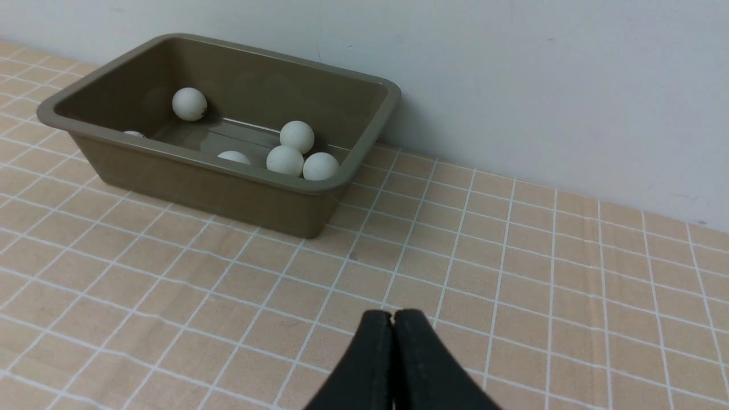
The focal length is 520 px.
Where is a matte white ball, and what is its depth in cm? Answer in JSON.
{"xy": [285, 160], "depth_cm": 55.9}
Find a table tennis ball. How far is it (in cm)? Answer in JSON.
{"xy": [188, 100], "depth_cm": 63.0}
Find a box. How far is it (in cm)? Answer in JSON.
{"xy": [266, 89], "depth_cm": 62.5}
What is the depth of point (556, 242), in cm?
53.9
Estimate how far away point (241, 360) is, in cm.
39.8
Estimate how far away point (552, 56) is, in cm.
52.7
